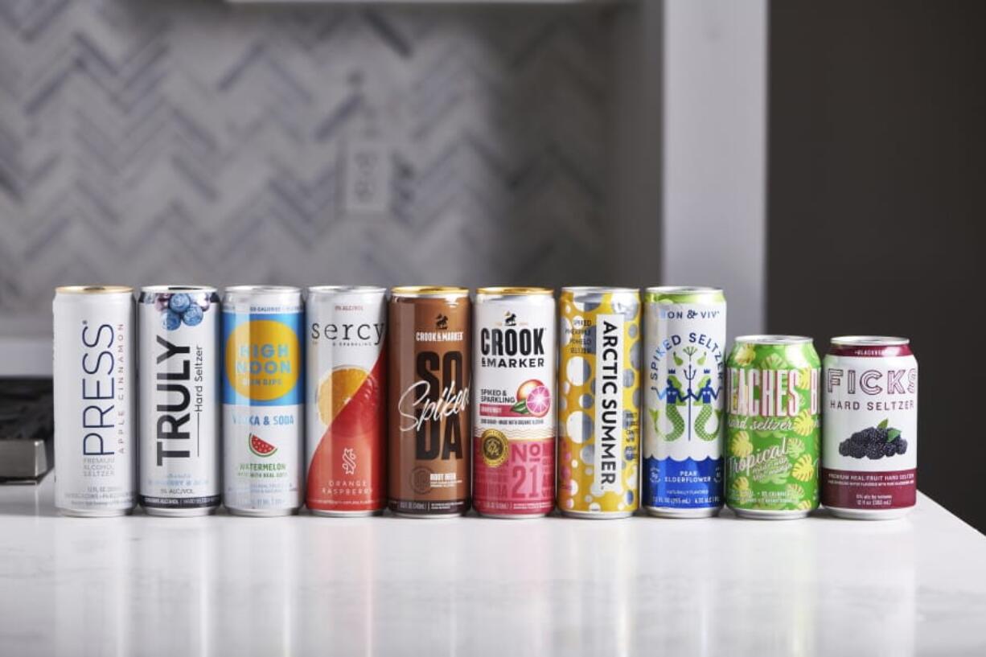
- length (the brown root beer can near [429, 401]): 0.16 m
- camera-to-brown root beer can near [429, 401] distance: 1.28 m
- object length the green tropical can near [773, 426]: 0.12 m
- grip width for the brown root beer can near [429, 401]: 0.05 m
